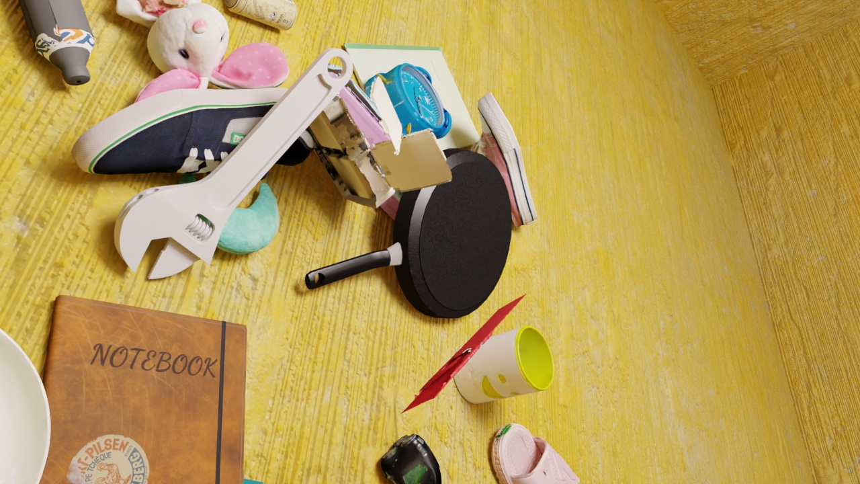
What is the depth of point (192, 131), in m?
0.54
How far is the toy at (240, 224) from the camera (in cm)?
60.9
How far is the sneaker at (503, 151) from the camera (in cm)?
98.8
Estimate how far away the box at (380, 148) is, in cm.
66.4
